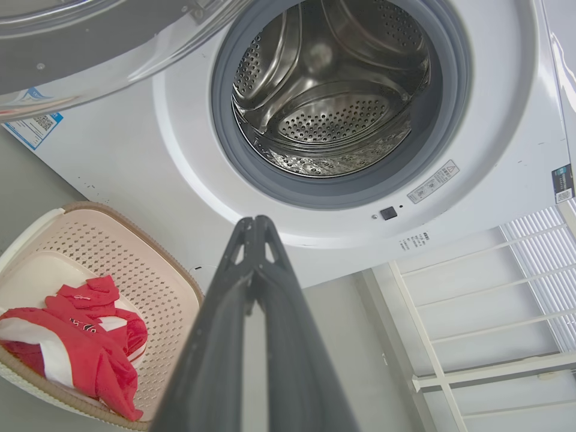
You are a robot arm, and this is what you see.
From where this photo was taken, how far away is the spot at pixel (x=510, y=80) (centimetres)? 37.3 centimetres
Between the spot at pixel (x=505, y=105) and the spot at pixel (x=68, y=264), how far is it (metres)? 0.704 metres
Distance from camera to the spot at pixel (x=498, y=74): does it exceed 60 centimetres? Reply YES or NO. NO
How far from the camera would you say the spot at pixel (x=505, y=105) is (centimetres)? 39.3 centimetres
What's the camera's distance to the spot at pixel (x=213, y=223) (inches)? 21.2 inches
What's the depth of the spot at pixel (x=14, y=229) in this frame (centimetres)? 43.4 centimetres
